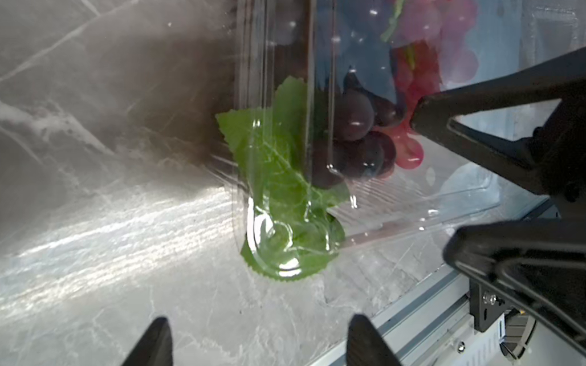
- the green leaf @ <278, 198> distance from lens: 13.5 cm
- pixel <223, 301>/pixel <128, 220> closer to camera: pixel <128, 220>
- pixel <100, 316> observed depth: 16.1 cm
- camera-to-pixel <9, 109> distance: 12.5 cm
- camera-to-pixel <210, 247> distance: 18.9 cm
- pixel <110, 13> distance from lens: 13.9 cm
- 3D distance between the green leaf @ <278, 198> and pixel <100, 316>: 9.1 cm
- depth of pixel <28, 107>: 12.8 cm
